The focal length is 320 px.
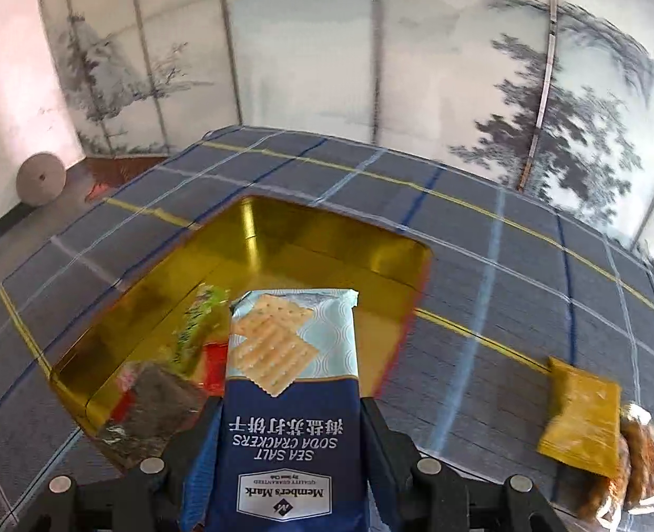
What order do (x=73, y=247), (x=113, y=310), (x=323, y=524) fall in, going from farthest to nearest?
(x=73, y=247), (x=113, y=310), (x=323, y=524)

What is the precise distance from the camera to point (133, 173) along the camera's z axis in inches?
61.97

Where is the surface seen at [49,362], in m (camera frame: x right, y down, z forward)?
(-0.240, 0.074, 0.195)

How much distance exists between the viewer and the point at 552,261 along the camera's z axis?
0.322 meters

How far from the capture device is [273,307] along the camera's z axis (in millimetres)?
135

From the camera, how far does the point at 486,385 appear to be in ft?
0.664

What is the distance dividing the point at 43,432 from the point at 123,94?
5.395ft

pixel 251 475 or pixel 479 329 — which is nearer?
pixel 251 475

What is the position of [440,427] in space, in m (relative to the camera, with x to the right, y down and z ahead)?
(0.076, 0.099, 0.179)

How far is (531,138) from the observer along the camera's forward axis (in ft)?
2.374

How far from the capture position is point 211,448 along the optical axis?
0.263 ft

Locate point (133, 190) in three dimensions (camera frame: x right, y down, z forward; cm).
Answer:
(-29.0, -12.7, 42.5)

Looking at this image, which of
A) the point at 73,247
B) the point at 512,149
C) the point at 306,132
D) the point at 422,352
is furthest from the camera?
the point at 512,149

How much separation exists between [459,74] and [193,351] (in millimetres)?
932

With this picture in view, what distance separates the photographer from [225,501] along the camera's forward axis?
0.247ft

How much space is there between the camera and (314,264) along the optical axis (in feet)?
0.944

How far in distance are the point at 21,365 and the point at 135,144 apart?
63.05 inches

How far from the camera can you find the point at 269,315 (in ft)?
0.430

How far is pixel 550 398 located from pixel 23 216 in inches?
125.90

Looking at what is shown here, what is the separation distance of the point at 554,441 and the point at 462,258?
19.9 centimetres

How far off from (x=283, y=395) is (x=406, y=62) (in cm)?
98.0

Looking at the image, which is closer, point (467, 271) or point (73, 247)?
point (467, 271)
